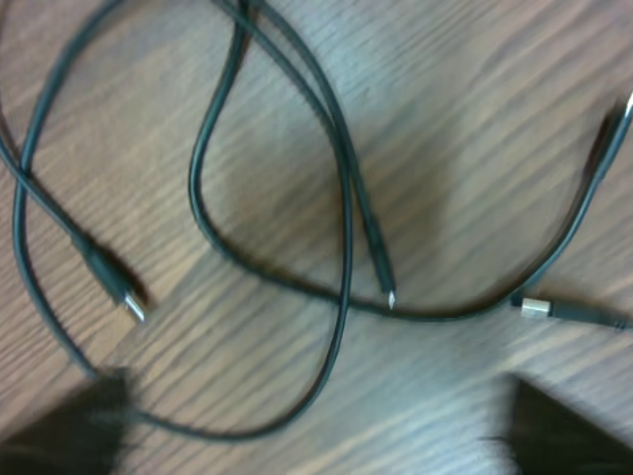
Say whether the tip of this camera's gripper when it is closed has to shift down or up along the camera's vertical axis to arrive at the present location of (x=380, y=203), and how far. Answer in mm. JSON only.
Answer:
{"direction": "up", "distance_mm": 49}

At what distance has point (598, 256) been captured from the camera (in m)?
0.187

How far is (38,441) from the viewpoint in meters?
0.063

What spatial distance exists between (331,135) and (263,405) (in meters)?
0.137

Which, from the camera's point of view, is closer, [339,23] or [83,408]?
[83,408]

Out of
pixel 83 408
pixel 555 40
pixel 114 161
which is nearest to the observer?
pixel 83 408

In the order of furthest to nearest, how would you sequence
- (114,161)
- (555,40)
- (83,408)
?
(114,161) > (555,40) > (83,408)

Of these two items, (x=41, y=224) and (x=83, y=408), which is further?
(x=41, y=224)

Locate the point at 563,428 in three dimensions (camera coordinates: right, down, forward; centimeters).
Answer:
(4.1, 3.1, 6.9)

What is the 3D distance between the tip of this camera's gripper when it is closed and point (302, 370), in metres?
0.119

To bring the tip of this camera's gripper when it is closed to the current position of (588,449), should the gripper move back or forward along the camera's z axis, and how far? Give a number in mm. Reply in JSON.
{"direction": "back", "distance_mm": 32}

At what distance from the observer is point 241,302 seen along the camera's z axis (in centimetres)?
20.5

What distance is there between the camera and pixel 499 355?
20.0cm

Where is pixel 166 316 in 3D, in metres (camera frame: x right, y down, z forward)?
(-0.073, 0.038, 0.209)

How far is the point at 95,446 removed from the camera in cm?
7.5

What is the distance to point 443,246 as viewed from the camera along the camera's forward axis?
0.191m

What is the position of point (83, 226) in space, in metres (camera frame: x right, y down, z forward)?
(-0.110, -0.005, 0.203)

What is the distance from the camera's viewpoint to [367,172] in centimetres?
18.6

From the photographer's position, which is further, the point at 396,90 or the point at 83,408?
the point at 396,90

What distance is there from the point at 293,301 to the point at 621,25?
17.9cm

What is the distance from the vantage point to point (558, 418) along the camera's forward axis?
7.1 cm

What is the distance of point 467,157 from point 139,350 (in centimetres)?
18.1

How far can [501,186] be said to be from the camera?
18.3 centimetres

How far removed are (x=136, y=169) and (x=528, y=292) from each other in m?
0.186

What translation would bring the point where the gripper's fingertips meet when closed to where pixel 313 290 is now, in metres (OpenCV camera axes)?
(-0.003, -0.010, 0.105)

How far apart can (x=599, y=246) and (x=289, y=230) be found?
5.43 inches

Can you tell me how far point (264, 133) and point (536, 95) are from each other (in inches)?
4.53
